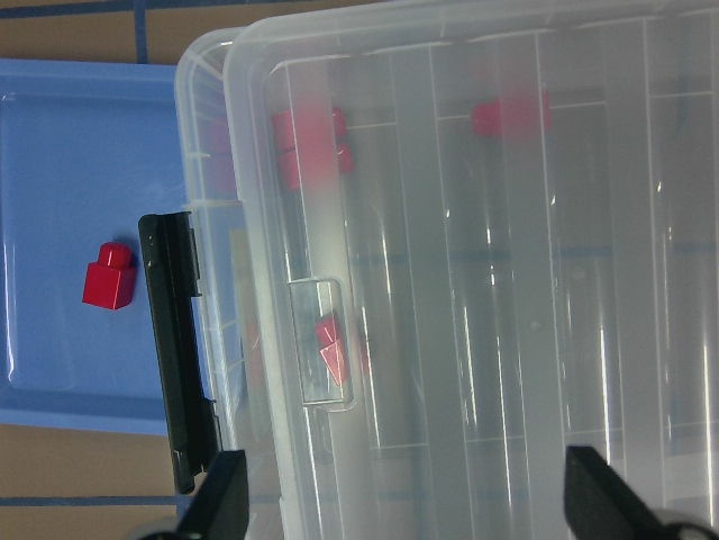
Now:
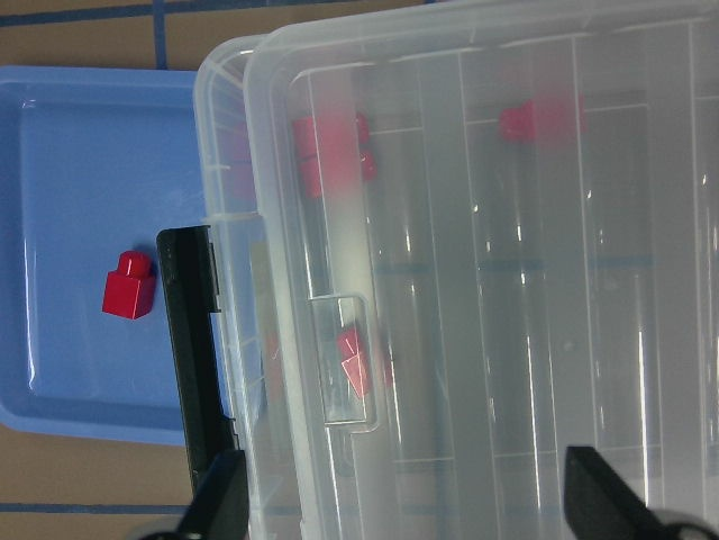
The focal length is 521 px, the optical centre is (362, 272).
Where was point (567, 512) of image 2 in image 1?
on the gripper
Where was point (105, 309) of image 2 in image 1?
[85, 300]
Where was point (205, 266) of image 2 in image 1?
[186, 250]
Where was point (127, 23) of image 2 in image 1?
[108, 18]
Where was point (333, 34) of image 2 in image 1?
[309, 29]
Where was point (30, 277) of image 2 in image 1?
[9, 269]
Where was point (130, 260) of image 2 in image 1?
[111, 251]
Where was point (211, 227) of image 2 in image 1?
[192, 213]
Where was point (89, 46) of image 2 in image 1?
[69, 41]
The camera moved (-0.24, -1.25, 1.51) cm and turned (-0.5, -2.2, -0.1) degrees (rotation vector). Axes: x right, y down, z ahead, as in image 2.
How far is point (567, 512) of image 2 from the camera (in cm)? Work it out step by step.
In image 1: it moves with the camera, so can't triangulate
Depth ≈ 14.4 cm
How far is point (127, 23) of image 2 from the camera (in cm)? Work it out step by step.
In image 1: (108, 18)
Lens distortion: small
Without the rotation = (108, 18) rotated by (0.5, 2.2, 0.1) degrees = (132, 16)
Shift in y = 16 − 23 = -7 px, too small to triangulate
Depth ≈ 46.4 cm
